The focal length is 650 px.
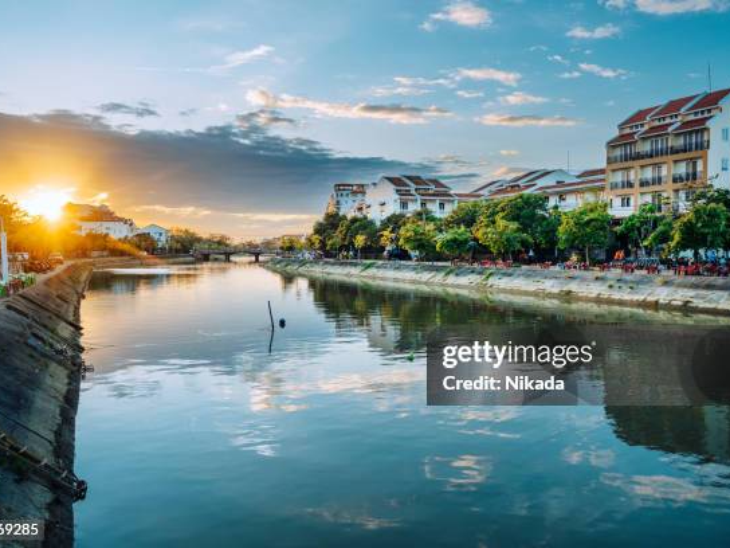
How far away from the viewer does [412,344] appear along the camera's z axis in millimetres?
41940

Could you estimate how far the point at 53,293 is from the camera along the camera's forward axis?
56986 millimetres

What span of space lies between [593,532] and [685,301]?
46204mm

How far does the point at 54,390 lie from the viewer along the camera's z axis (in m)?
25.6

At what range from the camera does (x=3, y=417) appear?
18.5 metres

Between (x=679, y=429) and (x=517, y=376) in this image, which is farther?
(x=517, y=376)

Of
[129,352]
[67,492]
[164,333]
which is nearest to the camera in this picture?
[67,492]

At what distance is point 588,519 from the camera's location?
15753 mm

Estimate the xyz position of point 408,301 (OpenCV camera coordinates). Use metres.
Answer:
(4.87, 3.09, 72.35)

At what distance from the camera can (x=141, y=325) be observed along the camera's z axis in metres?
51.5

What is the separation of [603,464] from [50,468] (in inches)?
613

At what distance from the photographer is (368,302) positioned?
71.6 m

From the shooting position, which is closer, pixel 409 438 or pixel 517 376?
pixel 409 438

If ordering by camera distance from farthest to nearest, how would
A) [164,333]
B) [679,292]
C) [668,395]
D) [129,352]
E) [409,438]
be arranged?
1. [679,292]
2. [164,333]
3. [129,352]
4. [668,395]
5. [409,438]

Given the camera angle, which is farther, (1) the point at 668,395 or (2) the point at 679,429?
(1) the point at 668,395

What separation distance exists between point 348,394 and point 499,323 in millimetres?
26396

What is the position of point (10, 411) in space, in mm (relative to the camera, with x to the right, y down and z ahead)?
(-10765, 4173, 19378)

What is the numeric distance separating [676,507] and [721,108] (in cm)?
7452

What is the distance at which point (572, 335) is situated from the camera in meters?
44.9

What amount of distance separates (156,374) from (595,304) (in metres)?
44.6

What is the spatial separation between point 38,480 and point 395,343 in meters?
28.5

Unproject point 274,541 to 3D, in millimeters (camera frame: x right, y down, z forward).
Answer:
(-2064, 6095, 14658)

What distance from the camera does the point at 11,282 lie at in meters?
45.9
